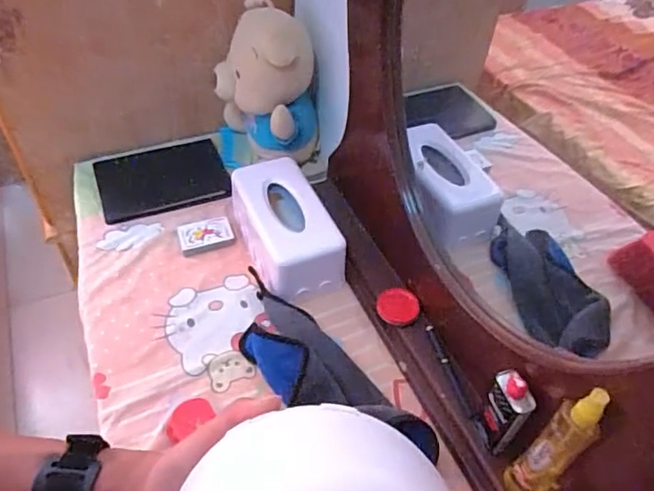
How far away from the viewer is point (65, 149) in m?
1.068

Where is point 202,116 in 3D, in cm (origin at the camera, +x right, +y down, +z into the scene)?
(-25.0, -26.0, 108.9)

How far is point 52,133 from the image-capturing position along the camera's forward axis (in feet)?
3.421

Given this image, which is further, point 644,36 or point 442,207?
point 644,36

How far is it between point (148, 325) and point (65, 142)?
465 millimetres

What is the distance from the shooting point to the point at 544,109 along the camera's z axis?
170.4cm

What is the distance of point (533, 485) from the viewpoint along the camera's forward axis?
611 millimetres

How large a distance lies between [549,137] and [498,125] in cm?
51.2

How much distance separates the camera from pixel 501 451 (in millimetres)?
682

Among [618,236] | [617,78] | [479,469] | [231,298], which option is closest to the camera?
[479,469]

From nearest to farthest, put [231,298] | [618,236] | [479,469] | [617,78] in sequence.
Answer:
[479,469]
[231,298]
[618,236]
[617,78]

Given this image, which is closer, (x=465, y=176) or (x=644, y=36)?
(x=465, y=176)

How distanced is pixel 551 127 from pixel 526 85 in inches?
8.34

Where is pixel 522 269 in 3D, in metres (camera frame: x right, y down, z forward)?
(0.329, 0.041, 0.912)

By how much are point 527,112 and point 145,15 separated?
1.251 m

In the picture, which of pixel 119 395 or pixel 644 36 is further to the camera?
pixel 644 36

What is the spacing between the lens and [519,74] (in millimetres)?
1768

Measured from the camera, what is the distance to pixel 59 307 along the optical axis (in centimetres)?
174.2

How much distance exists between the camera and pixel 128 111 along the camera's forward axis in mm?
1044

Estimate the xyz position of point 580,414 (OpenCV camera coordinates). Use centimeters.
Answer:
(24.5, 16.3, 52.3)

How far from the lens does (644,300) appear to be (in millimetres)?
870

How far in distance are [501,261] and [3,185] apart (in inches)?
72.36

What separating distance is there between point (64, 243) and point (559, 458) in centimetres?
107.7
